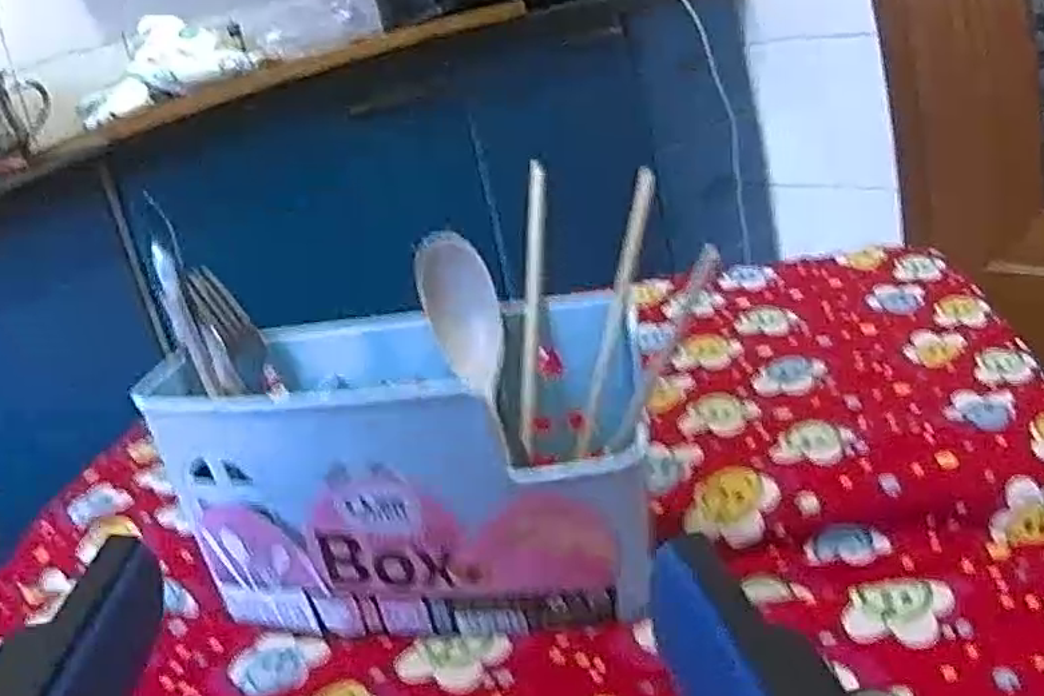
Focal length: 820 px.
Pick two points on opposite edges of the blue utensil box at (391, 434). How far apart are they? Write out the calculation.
Physical size: about 12.8 cm
Edge pixels: (379, 317), (414, 634)
Size in pixels = sqrt((414 - 379)^2 + (634 - 317)^2) = 319 px
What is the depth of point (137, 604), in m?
0.10
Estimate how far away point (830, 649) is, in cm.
22.9
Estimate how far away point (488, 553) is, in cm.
28.4
